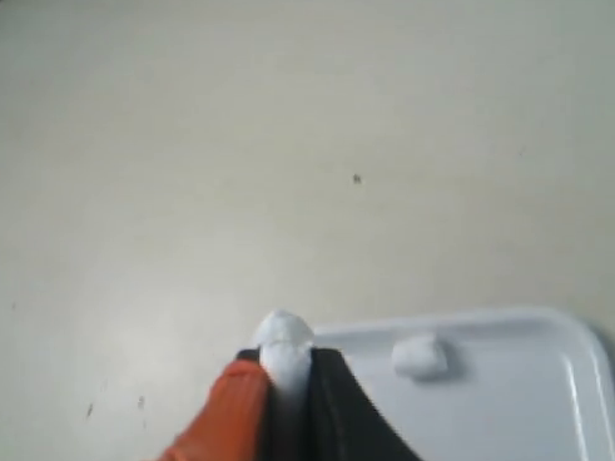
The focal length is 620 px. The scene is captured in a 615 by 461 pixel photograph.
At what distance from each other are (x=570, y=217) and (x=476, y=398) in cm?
11.0

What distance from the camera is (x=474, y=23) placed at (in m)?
0.432

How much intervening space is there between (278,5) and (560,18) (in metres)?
0.241

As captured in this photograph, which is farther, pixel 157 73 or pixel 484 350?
pixel 157 73

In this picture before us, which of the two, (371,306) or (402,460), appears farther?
(371,306)

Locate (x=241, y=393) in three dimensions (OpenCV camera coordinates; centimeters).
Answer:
(-1.0, 2.5, 9.5)

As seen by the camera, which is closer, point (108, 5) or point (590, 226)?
point (590, 226)

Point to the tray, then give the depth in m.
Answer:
(519, 455), 0.288 m

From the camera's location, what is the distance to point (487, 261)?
342 mm

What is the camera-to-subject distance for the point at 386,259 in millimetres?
370

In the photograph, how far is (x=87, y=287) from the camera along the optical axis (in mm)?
472

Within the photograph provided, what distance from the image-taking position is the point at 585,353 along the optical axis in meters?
0.290

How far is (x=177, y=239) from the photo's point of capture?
455 mm

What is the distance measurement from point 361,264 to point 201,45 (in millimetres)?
298

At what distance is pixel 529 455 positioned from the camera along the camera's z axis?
0.286 m

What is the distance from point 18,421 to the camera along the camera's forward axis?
43.5cm

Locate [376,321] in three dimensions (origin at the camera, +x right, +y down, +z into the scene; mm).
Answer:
(38, 51, 345)

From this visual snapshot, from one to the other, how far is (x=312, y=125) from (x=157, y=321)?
17.8cm
